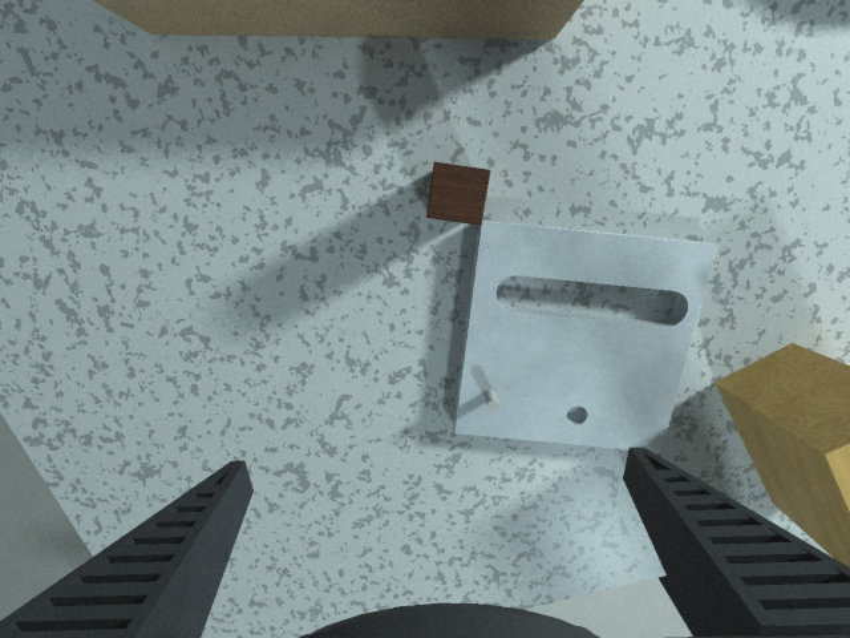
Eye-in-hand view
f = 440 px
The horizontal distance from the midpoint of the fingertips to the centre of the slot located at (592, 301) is 11 cm.
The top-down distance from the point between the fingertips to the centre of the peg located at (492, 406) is 8 cm.
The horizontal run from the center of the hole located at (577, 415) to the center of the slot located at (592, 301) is 9 cm.
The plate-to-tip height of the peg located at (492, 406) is 2 cm.
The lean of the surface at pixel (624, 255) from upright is 90°.
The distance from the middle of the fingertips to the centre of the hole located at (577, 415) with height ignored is 14 cm.
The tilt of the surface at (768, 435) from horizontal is 90°.
